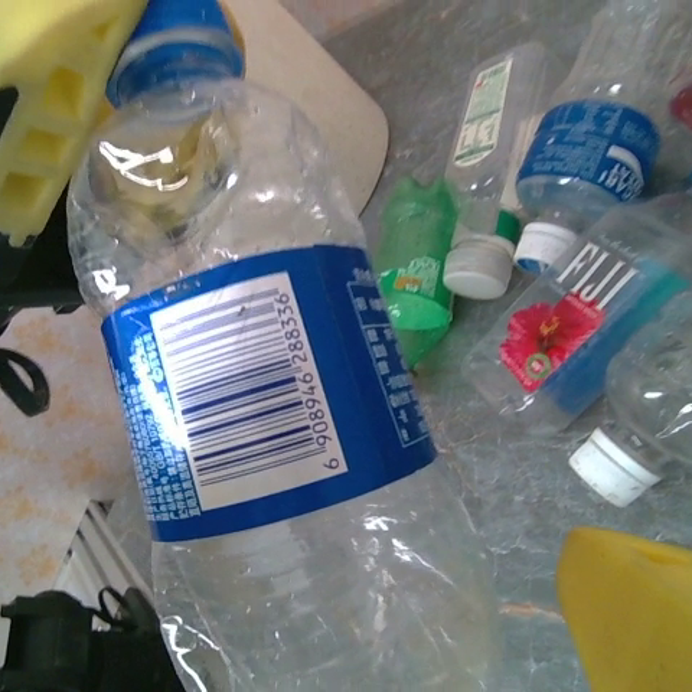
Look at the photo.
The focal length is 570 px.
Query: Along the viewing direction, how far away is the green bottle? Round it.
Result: 39 cm.
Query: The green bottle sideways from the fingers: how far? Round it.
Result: Right 10 cm.
